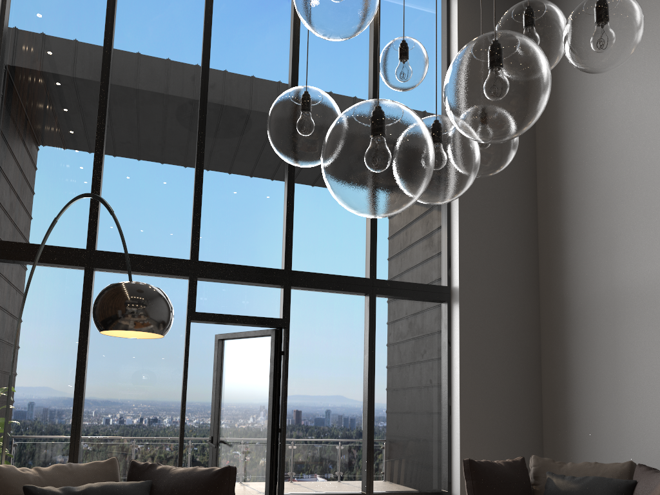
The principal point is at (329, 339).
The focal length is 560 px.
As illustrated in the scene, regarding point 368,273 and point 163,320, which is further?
point 368,273

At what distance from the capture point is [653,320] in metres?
4.55

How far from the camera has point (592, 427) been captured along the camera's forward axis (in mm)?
5095

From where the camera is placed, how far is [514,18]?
164cm

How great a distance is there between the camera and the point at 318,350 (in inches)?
212

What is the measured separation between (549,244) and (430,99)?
6.64 ft

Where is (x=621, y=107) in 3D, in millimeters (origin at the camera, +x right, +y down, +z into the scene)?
(2587, -2063, 5015)

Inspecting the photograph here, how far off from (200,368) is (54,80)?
17413 mm

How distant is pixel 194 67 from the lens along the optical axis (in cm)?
534

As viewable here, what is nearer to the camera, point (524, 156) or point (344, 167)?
point (344, 167)

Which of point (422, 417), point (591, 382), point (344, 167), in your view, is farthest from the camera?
point (422, 417)

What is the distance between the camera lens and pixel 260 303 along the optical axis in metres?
5.27

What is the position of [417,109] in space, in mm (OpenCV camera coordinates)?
(936, -2465, 6044)

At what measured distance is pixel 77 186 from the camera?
4.90 meters

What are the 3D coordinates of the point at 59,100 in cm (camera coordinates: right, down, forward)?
(-237, -209, 494)

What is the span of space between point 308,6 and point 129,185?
3.99 metres

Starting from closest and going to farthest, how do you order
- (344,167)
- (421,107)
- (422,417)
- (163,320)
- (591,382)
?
(344,167), (163,320), (591,382), (422,417), (421,107)

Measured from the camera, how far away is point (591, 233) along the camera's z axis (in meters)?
5.26

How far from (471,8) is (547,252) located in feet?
9.13

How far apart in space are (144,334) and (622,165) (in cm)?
446

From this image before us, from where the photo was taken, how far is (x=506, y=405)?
18.5 ft

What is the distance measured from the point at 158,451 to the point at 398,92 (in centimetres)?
436

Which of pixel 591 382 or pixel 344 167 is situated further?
pixel 591 382
